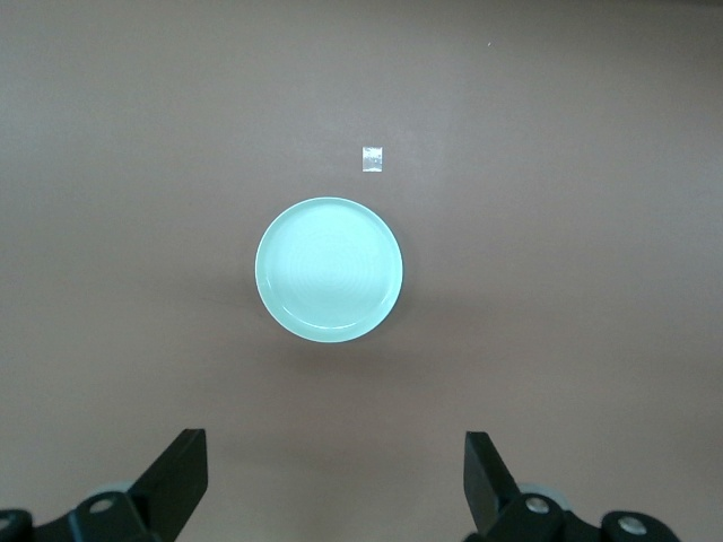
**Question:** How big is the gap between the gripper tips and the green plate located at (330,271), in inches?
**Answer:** about 16.0 in

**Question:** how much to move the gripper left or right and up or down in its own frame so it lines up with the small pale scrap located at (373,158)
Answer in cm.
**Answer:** 2.0 cm right, 17.4 cm up

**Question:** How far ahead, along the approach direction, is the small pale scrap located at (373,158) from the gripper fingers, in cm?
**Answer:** about 39.6 cm

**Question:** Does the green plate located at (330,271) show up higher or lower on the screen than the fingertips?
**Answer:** higher

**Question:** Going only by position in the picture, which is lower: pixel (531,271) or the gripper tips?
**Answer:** the gripper tips

